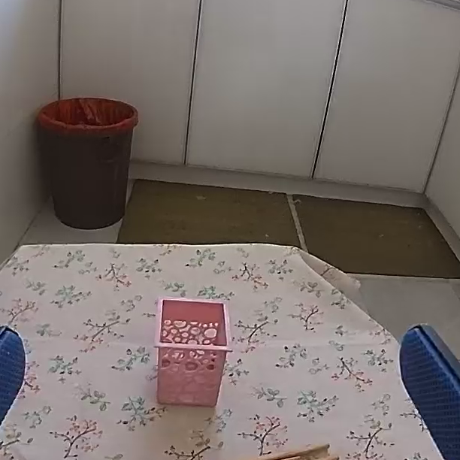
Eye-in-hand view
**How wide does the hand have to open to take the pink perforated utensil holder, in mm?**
69 millimetres

